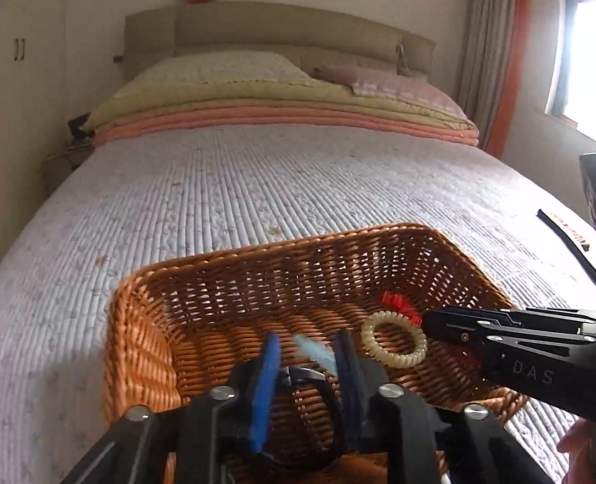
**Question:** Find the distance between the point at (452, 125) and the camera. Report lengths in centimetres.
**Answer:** 117.4

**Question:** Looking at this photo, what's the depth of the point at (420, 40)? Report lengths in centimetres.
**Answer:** 140.0

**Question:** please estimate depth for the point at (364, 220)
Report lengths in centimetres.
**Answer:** 39.8

